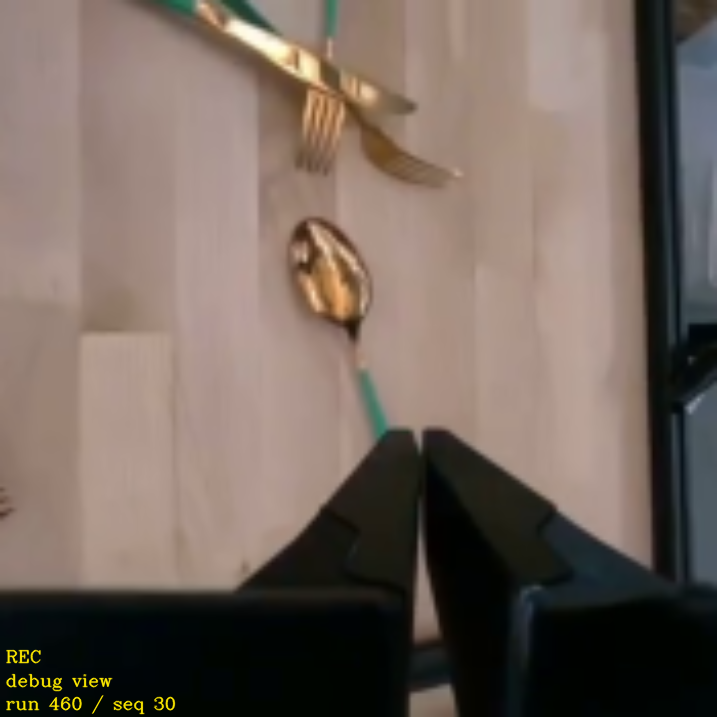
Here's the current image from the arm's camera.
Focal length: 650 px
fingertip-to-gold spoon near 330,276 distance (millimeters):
271
